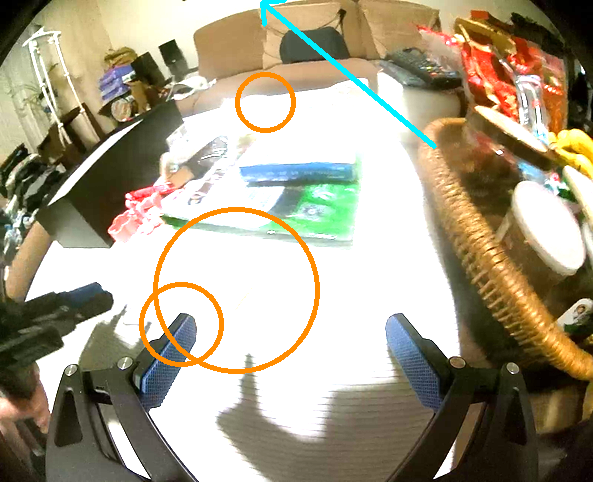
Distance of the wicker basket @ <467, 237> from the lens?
10.2 cm
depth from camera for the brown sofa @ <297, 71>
85.7 cm
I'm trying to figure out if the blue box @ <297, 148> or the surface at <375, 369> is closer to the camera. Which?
The surface at <375, 369>
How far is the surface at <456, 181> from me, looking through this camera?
11.9 cm
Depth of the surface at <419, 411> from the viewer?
10.2 cm
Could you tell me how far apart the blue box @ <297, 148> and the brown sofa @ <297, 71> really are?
94.0 cm
